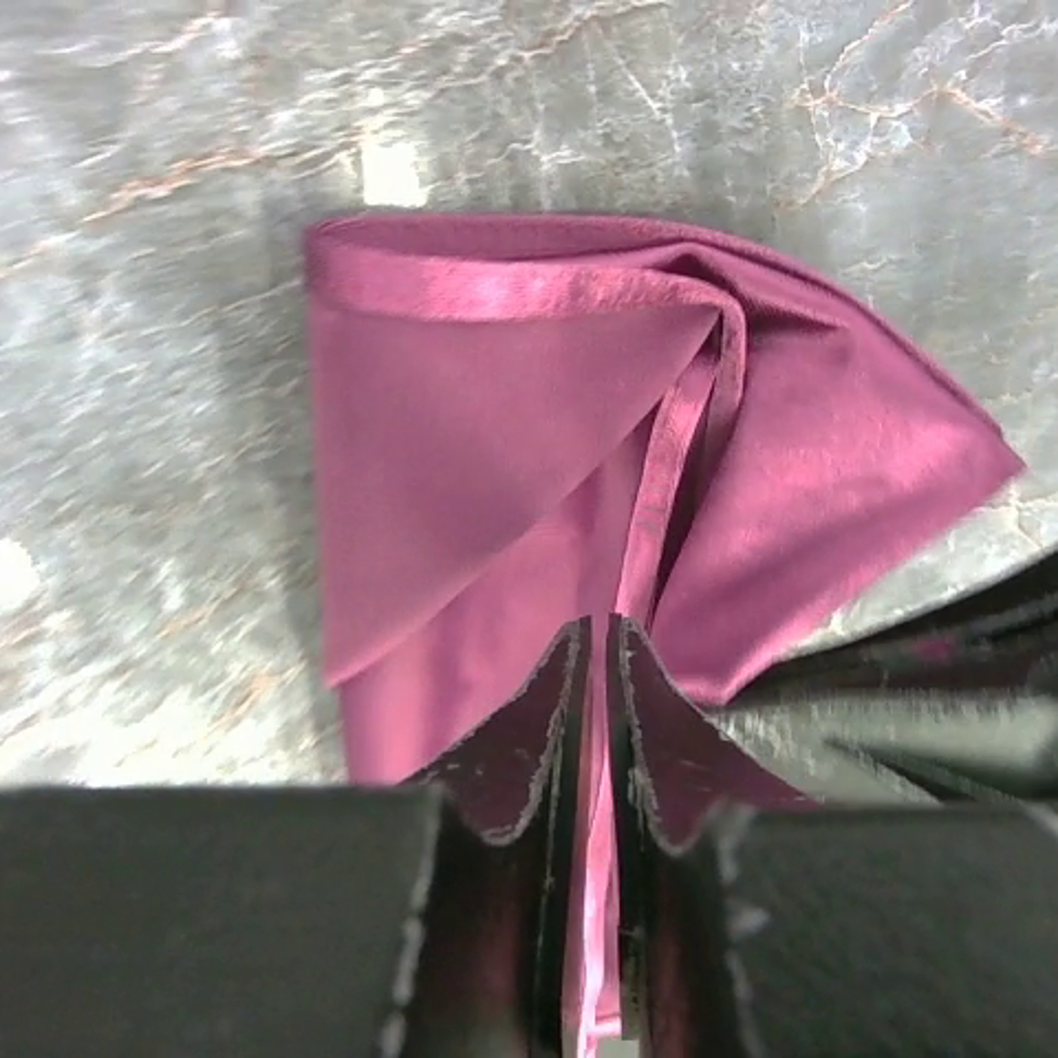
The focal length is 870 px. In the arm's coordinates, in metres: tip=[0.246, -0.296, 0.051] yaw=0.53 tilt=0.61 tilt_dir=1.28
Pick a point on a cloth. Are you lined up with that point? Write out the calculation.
Cloth: at (631, 417)
Where the gripper would land, going straight down: (517, 550)
Error right in the image ≈ 0.020 m
Error up in the image ≈ 0.029 m
Image right, in the arm's axes = (cos(yaw), sin(yaw)) = (cos(0.53), sin(0.53)) = (0.863, 0.506)
Image up, in the arm's axes = (-sin(yaw), cos(yaw)) = (-0.506, 0.863)
Move = error right · image right + error up · image up = 0.020 · (0.863, 0.506) + 0.029 · (-0.506, 0.863) = (0.003, 0.035) m
Target = tip + move = (0.246, -0.296) + (0.003, 0.035) = (0.249, -0.261) m
Distance to move = √(0.003² + 0.035²) = 0.035 m
Lined up (within 0.02 m)? 0.035 ≥ 0.02, so no
